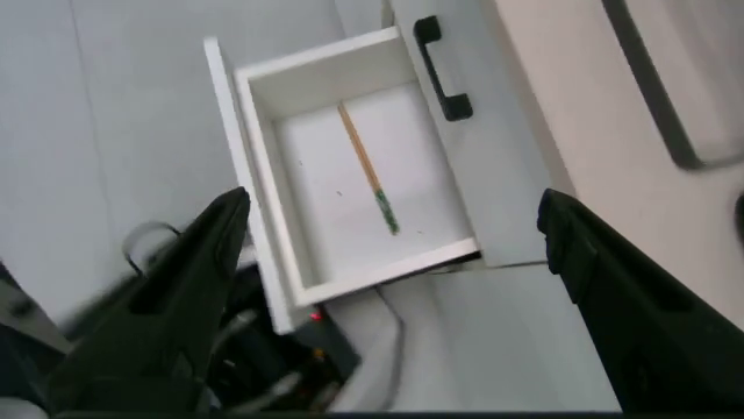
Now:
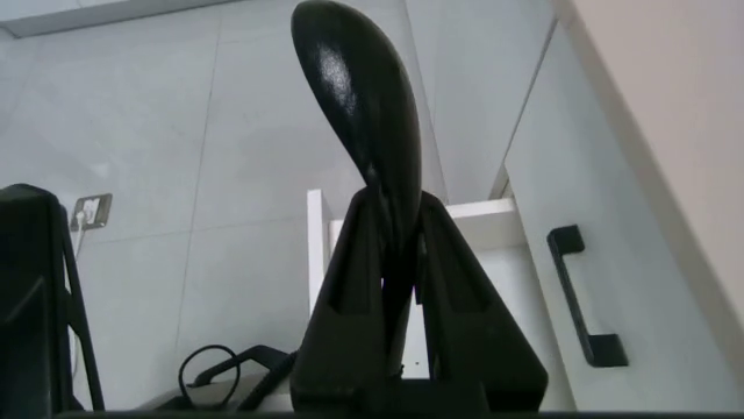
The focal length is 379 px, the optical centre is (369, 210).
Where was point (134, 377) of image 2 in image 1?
[84, 287]
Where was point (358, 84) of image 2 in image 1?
moved
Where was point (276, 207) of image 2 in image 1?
[185, 100]
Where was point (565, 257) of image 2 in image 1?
[427, 45]
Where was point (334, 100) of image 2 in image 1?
moved
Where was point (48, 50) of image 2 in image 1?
out of view
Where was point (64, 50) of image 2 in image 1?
out of view
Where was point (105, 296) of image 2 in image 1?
[22, 221]
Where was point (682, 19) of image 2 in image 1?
out of view
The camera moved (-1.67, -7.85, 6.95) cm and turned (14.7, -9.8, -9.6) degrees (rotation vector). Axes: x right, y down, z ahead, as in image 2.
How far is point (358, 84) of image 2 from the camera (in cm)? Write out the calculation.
Same point in image 1: it moved, so can't triangulate
Depth ≈ 9.8 cm
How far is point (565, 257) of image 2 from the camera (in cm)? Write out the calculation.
Same point in image 1: (427, 45)
Lens distortion: small
Corrected for the turn = (427, 45) rotated by (-14.7, 9.8, 9.6) degrees = (508, 163)
Parallax in y = 163 − 257 = -94 px
Pixels from centre = 163 − 210 = -47 px
Depth = (focal length × move down − pixels from centre × move ahead) / parallax = (379 × (-7.85) − (-47) × 6.95) / (-94) = (-2975.15 − (-326.65)) / (-94) = -2648.5 / (-94) = 28.2 cm
